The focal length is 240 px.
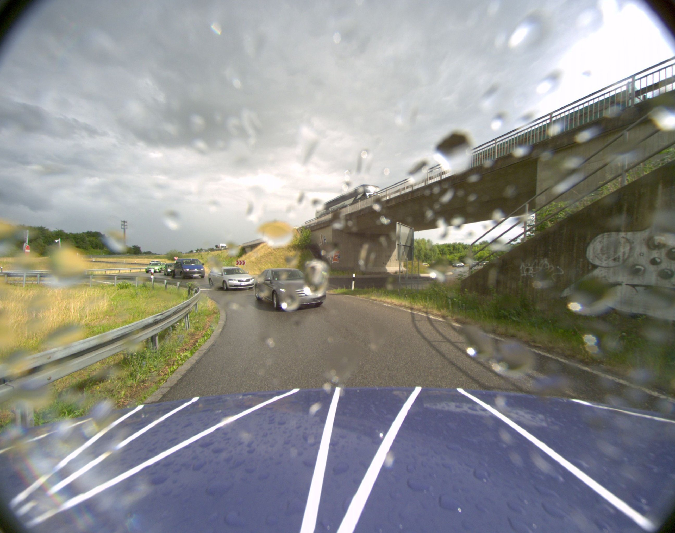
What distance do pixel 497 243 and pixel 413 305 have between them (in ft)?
11.4

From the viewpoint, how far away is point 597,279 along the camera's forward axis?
16.6 feet

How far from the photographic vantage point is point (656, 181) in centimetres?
426

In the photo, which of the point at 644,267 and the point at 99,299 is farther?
the point at 99,299

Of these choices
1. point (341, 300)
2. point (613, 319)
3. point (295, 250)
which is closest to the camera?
point (613, 319)

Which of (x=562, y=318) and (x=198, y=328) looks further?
(x=198, y=328)

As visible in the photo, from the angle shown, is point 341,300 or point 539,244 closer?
point 539,244

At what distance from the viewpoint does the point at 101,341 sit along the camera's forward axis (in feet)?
19.0

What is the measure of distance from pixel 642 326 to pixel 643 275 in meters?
0.92

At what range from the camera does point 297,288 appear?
8348 millimetres

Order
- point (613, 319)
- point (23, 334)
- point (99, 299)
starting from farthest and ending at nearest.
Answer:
point (99, 299)
point (23, 334)
point (613, 319)

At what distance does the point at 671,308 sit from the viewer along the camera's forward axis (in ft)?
13.3

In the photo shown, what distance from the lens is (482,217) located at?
1948 cm

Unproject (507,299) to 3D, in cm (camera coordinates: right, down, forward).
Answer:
(498, 91, 699)

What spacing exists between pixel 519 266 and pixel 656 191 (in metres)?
2.85

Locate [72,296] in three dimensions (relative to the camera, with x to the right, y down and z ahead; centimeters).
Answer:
(-1495, 153, 1331)

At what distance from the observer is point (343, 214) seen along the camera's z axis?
26.0 m

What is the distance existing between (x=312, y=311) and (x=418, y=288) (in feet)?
24.6

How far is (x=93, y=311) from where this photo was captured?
8567mm

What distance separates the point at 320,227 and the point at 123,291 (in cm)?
2097

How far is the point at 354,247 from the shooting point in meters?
30.3

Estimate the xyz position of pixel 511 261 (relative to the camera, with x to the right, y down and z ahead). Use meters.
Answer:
(5.02, -0.21, 6.89)

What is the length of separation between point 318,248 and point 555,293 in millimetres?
27522
